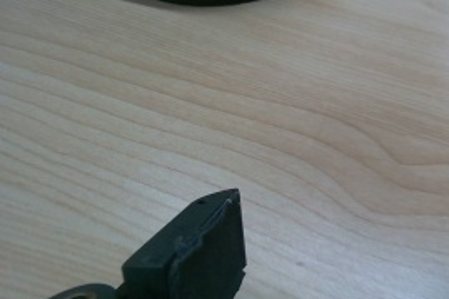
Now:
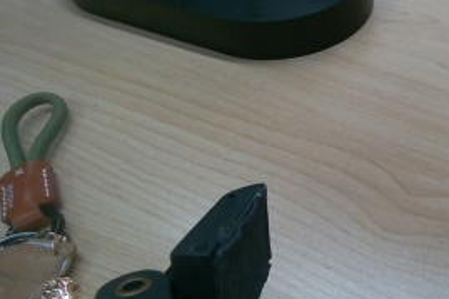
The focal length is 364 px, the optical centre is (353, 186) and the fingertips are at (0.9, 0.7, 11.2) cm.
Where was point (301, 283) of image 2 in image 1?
[262, 286]
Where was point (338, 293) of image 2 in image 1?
[312, 297]
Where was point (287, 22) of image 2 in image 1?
out of view
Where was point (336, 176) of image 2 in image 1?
[305, 144]
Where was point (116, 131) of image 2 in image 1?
[18, 101]
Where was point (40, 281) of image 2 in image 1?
out of view
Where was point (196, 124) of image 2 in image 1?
[125, 88]
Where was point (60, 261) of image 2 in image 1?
out of view
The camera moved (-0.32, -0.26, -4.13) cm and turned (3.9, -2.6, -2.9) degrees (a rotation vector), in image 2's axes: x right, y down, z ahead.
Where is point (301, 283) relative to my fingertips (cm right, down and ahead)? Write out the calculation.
In image 1: (262, 286)
Lens distortion: small
With the camera's turn undone = (262, 286) rotated by (-3.9, 2.6, 2.9) degrees = (272, 308)
Disparity in x = 272 - 301 = -29 px
Pixels from centre = 272 - 353 = -81 px
Depth = (focal length * move right - pixels from centre * move ahead) / disparity = (364 * (-0.32) - (-81) * (-4.13)) / (-29) = (-116.48 - 334.53) / (-29) = -451.01 / (-29) = 15.6 cm
Right of the camera = (x - centre x) * depth / focal length = (301 - 353) * 15.6 / 364 = -2.2 cm
Down from the camera = (y - centre y) * depth / focal length = (283 - 186) * 15.6 / 364 = 4.2 cm
Offset = (right, down, depth) - fingertips = (-2.2, 4.2, 15.6) - (0.9, 0.7, 11.2) = (-3.1, 3.5, 4.4) cm
Is that point where the fingertips would close? no
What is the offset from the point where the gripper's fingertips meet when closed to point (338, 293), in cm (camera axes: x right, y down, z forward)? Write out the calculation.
In image 1: (312, 297)
Lens distortion: small
With the camera's turn undone = (312, 297) rotated by (-3.9, 2.6, 2.9) degrees = (322, 322)
Disparity in y = 322 - 293 = 29 px
Pixels from centre = 322 - 186 = 136 px
Depth = (focal length * move down - pixels from centre * move ahead) / disparity = (364 * (-0.26) - 136 * (-4.13)) / 29 = (-94.64 - (-561.68)) / 29 = 467.04 / 29 = 16.1 cm
Right of the camera = (x - centre x) * depth / focal length = (338 - 353) * 16.1 / 364 = -0.7 cm
Down from the camera = (y - centre y) * depth / focal length = (293 - 186) * 16.1 / 364 = 4.7 cm
Offset = (right, down, depth) - fingertips = (-0.7, 4.7, 16.1) - (0.9, 0.7, 11.2) = (-1.6, 4.0, 4.9) cm
Is that point where the fingertips would close? no
